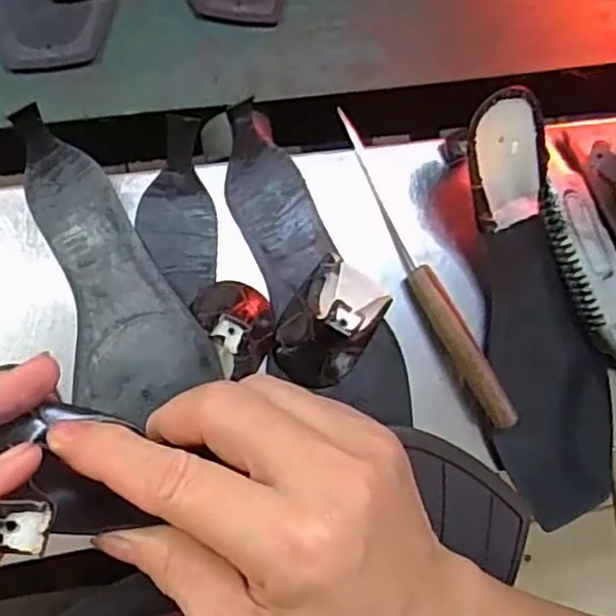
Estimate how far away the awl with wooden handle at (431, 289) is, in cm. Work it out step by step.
Opposite edges: (338, 115), (512, 425)
Real span ≈ 20.1 cm
Span in the image = √((512 - 338)² + (425 - 115)²) = 355 px
Focal length ≈ 680 px
Distance from the camera = focal length × real span / span in the image = 680 × 20.1 / 355 = 38.5 cm
